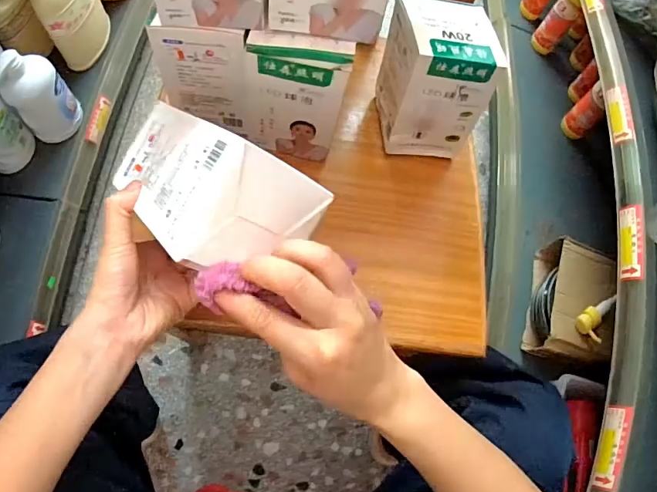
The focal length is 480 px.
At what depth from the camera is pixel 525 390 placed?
0.405 m

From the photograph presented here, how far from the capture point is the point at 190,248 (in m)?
0.264

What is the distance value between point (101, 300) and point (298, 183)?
6.05 inches

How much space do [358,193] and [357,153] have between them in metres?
0.045

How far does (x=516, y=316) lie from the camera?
2.559 ft

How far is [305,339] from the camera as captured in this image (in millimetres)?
264

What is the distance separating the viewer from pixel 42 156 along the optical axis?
2.449 feet

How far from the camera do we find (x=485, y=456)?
31.7 cm

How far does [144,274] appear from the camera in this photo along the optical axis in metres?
0.348

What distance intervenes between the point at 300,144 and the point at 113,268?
227 millimetres

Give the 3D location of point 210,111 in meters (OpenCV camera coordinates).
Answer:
(-0.111, -0.136, 0.449)

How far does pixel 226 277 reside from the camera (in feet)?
0.881

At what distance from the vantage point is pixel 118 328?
300 millimetres

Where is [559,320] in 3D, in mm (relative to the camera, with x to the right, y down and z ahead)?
(369, 100, 681)

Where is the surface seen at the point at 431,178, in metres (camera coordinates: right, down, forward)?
(0.111, -0.073, 0.496)

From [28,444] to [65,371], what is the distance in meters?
0.063
